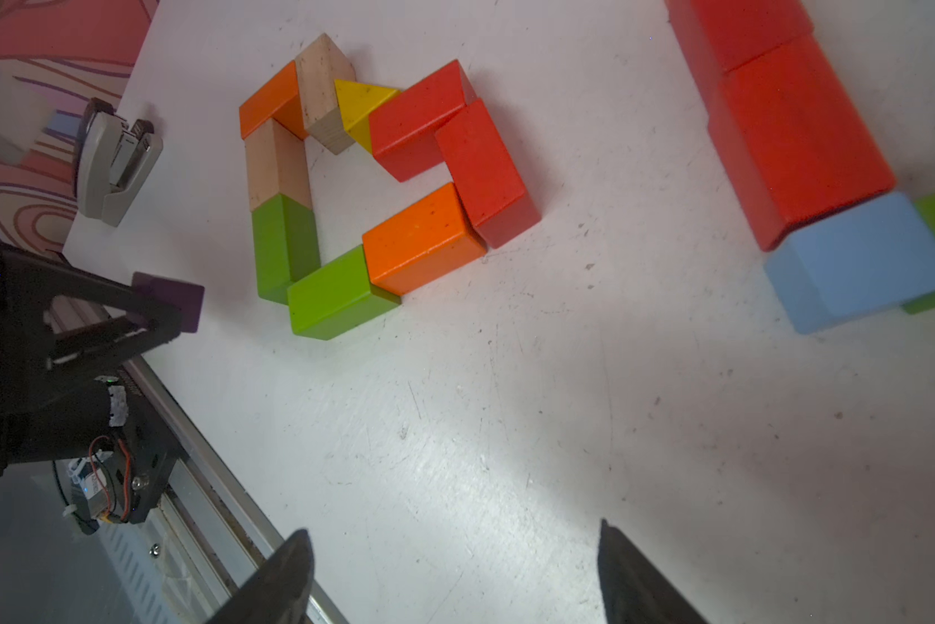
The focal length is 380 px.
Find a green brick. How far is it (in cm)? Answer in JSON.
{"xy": [333, 299], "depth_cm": 21.9}
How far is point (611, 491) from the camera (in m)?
0.165
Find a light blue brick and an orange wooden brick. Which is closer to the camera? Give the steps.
Light blue brick: pixel (862, 261), depth ≈ 11.7 cm
Orange wooden brick: pixel (426, 241), depth ≈ 19.5 cm
Comparison: 11.7 < 19.5
Answer: light blue brick
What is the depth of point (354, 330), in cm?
24.2
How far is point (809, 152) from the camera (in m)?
0.128
